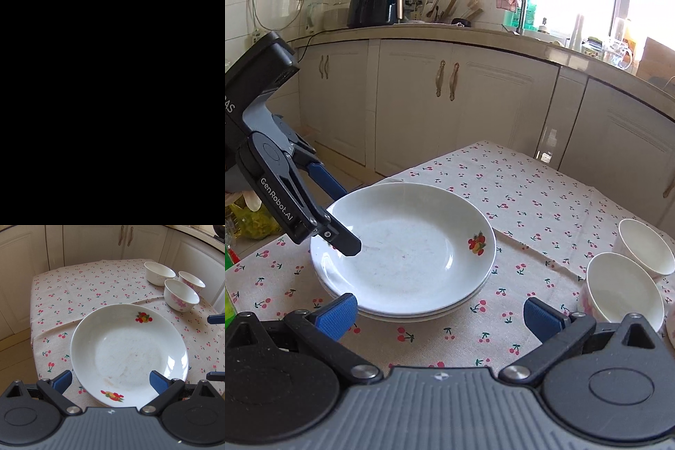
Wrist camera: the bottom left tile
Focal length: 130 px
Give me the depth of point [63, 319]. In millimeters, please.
It's 261 millimeters away.

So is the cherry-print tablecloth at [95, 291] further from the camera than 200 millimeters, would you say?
yes

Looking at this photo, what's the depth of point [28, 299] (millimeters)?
Close to 630 millimeters.

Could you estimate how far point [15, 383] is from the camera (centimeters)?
Estimated at 7.5 centimeters.

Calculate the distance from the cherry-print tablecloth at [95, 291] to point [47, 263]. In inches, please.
Best guess: 17.9 inches.

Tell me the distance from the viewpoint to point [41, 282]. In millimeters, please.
About 342 millimeters.

